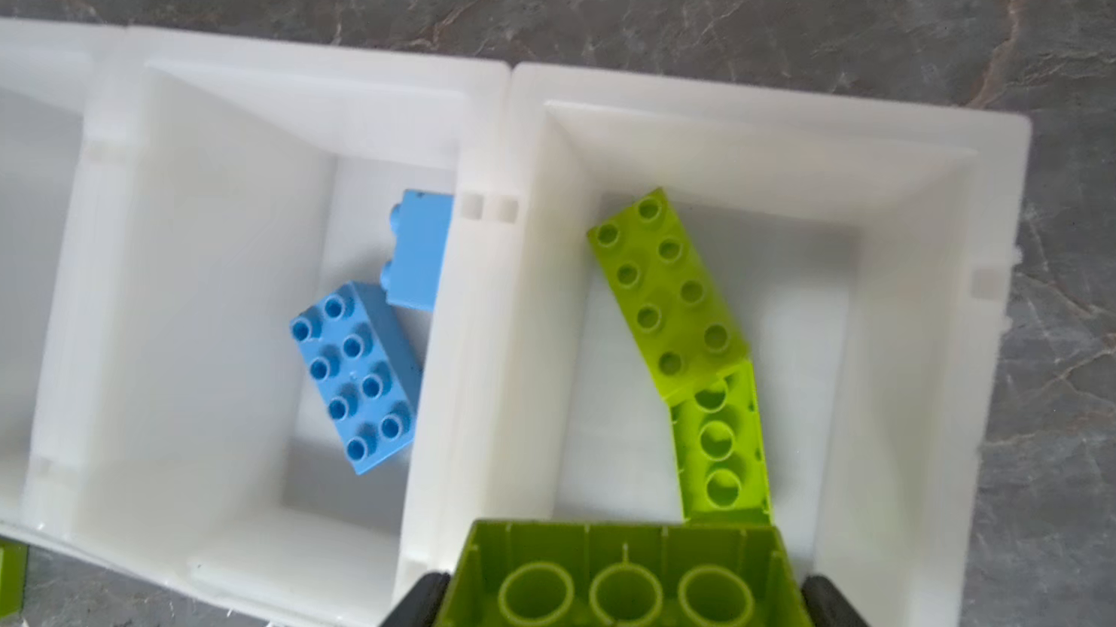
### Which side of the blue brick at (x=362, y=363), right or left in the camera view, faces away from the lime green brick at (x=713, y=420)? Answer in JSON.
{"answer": "left"}

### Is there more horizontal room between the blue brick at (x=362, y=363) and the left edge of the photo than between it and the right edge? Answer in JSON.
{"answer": "no"}

